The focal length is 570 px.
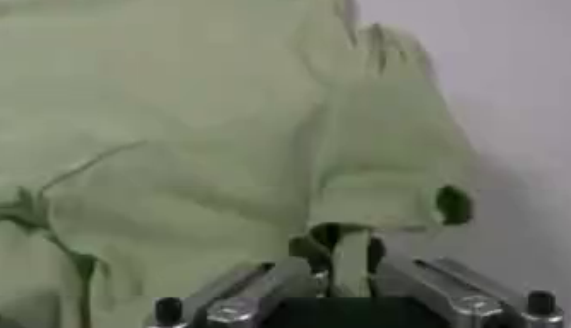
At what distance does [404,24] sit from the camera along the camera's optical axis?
320mm

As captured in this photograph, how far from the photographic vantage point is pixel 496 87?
27.8cm

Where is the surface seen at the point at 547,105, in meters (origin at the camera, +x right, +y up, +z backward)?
(0.128, 0.029, -0.267)

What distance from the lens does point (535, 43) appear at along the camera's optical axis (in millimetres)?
302

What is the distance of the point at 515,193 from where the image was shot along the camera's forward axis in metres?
0.230

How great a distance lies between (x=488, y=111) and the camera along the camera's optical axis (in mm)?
266

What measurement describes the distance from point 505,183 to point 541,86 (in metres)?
0.074

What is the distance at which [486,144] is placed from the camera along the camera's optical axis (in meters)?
0.250

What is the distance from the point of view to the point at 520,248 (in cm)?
21.1

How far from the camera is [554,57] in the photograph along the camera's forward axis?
11.53 inches

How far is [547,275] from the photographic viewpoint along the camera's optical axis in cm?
20.3

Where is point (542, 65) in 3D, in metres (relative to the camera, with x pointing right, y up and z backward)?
(0.137, 0.052, -0.289)

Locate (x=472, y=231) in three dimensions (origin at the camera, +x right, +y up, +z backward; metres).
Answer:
(0.073, -0.026, -0.216)
